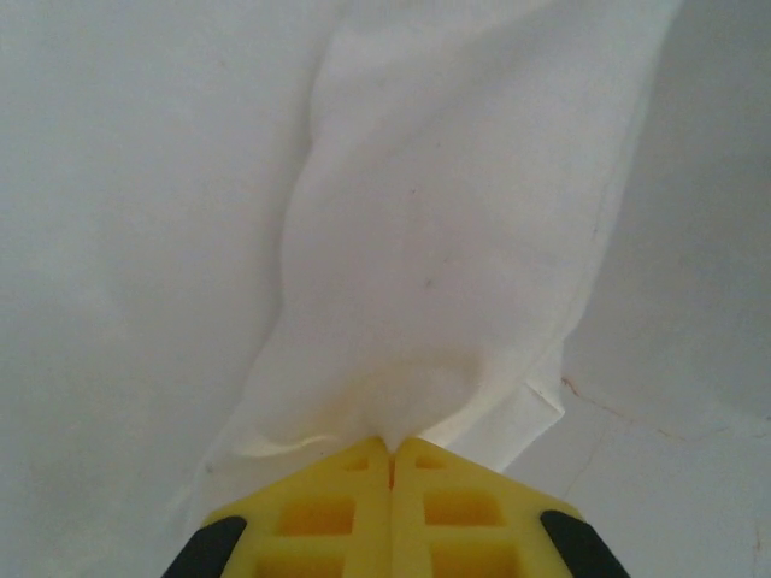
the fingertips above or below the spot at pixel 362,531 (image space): above
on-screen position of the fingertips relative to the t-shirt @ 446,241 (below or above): below
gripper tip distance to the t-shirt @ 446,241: 56 millimetres
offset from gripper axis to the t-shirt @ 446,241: right: 13 millimetres / up: 30 millimetres
